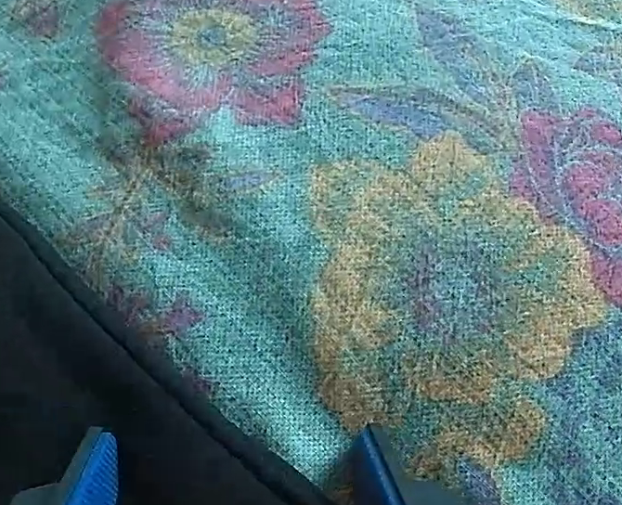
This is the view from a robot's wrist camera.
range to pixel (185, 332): 12 cm
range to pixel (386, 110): 14 cm
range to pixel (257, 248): 13 cm
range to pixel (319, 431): 11 cm
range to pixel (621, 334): 12 cm
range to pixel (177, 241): 13 cm
